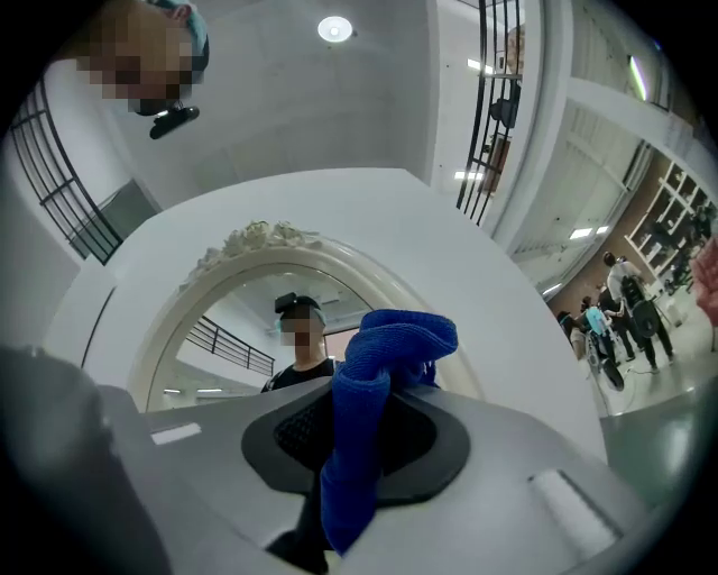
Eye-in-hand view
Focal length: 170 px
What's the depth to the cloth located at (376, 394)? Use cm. 7.6
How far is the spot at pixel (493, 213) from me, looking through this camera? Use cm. 187.7
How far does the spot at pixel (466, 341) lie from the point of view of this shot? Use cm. 18.0
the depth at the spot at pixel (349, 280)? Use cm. 22.7
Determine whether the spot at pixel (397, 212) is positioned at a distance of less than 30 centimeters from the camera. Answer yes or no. no
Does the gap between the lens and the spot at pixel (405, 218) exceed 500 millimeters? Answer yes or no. no
